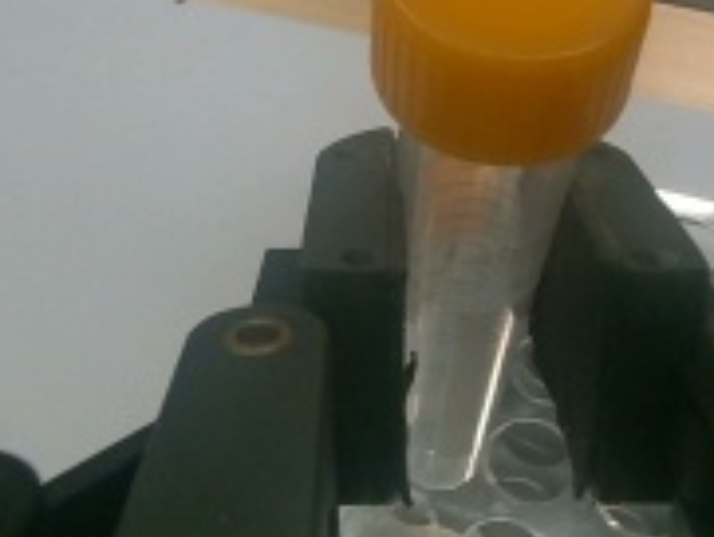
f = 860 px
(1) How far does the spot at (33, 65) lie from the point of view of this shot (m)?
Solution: About 0.378 m.
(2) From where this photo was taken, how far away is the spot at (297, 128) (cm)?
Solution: About 34.9 cm.
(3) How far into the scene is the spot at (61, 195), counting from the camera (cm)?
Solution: About 33.0 cm.
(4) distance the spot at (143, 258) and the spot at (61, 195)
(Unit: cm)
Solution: About 4.8 cm.
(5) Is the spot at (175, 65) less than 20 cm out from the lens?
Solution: No.
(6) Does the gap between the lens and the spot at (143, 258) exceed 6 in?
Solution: Yes.
